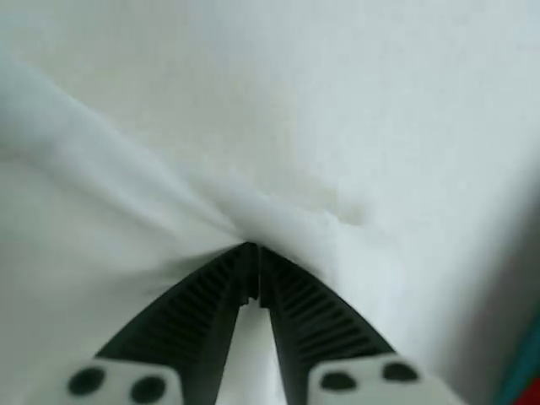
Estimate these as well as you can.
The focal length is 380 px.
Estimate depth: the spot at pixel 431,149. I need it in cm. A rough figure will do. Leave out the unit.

12

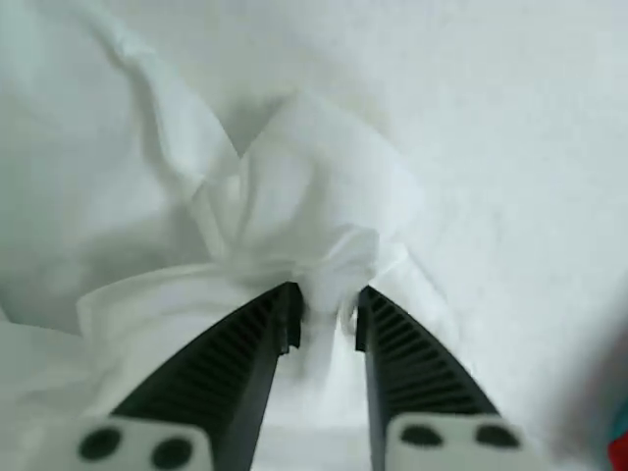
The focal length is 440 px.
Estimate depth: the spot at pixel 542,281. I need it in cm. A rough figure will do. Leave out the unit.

17

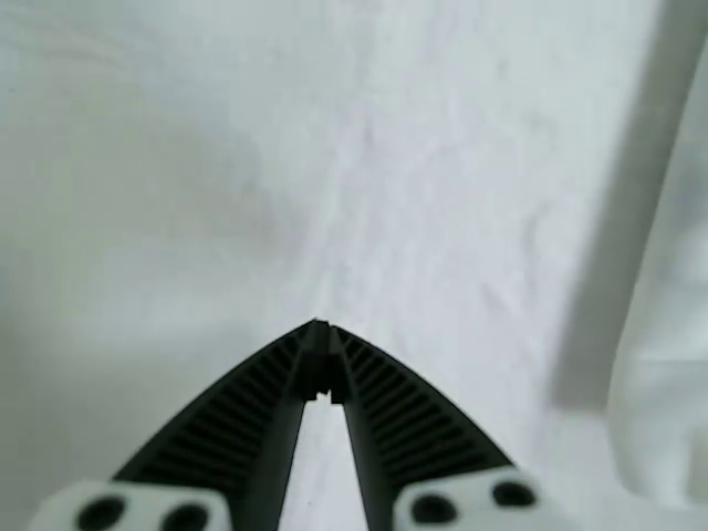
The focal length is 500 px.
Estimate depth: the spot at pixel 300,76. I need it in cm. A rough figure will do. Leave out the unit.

15

